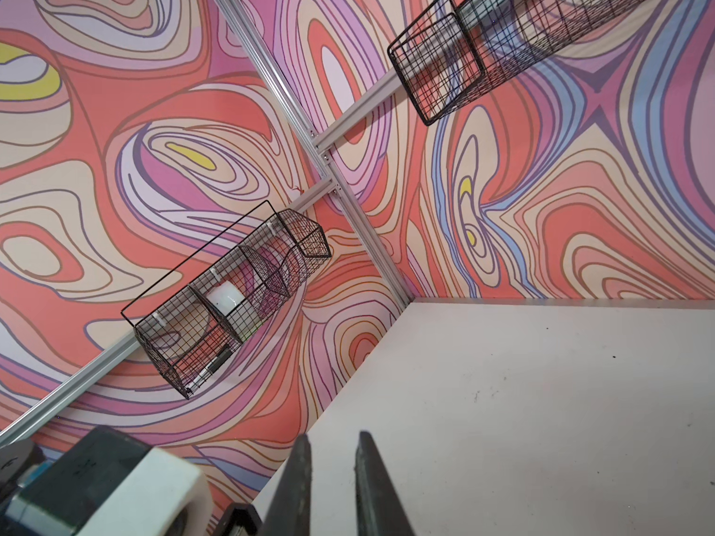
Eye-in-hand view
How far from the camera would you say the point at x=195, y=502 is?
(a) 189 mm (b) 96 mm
b
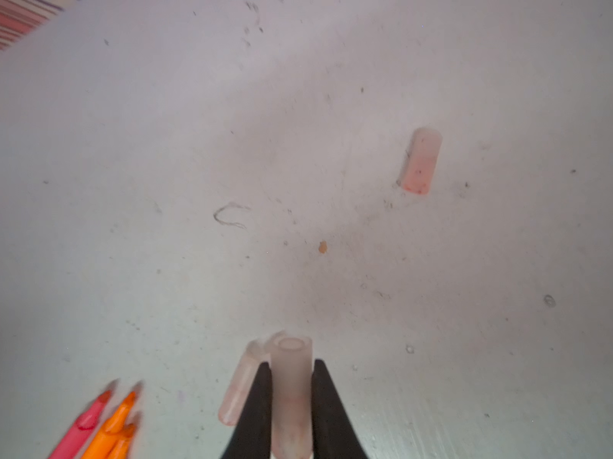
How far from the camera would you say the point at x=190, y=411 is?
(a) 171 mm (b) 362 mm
a
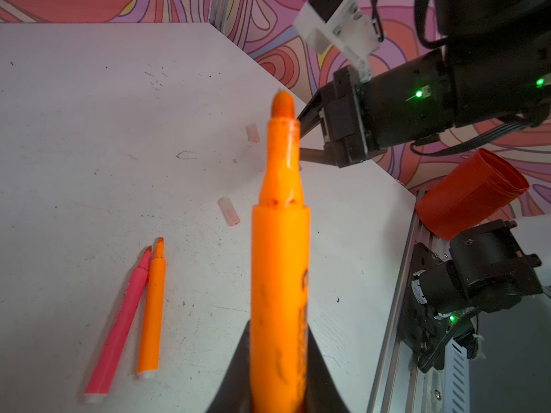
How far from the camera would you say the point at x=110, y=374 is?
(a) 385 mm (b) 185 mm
b
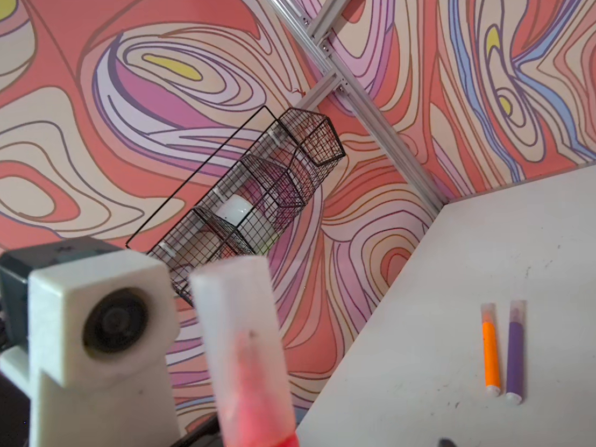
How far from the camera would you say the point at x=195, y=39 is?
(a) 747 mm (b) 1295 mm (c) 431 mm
a
